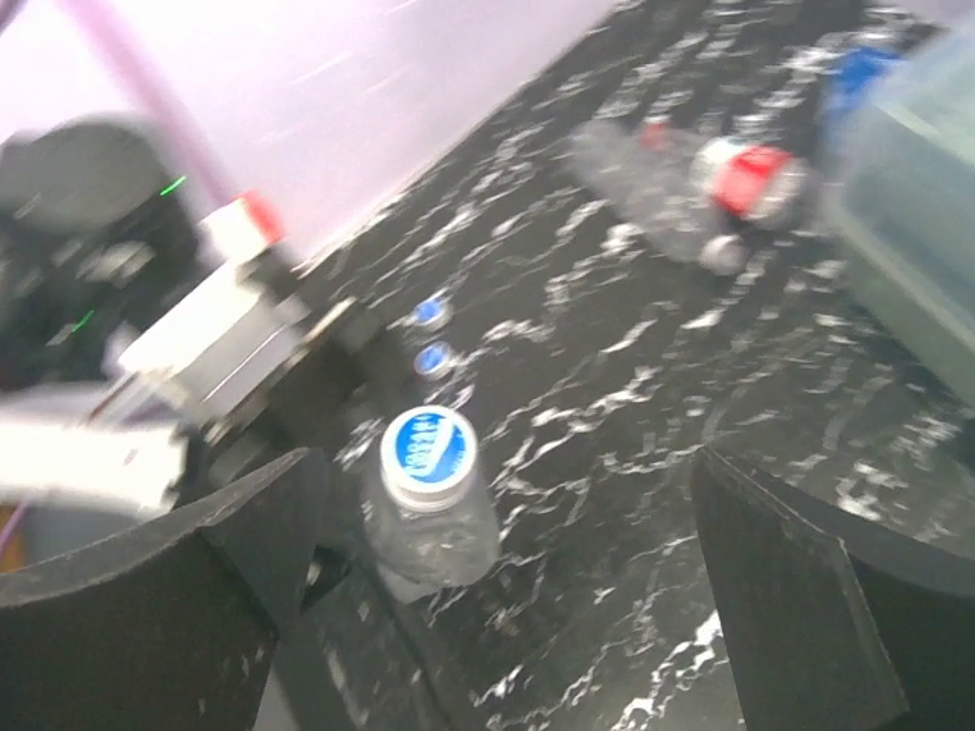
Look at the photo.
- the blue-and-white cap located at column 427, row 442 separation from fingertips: 3in
